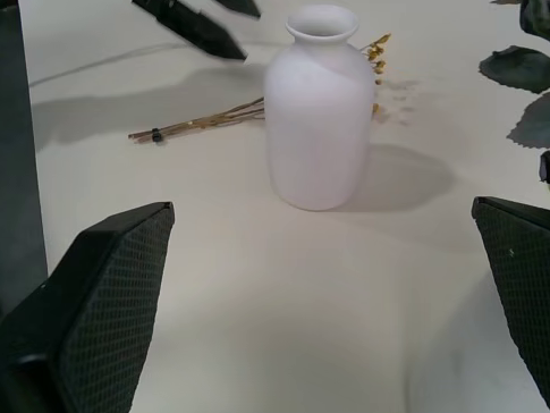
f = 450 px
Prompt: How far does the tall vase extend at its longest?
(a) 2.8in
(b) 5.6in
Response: b

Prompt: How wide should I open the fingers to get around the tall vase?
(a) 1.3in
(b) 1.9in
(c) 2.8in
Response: c

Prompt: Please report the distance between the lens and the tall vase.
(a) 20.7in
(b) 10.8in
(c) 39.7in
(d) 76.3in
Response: b

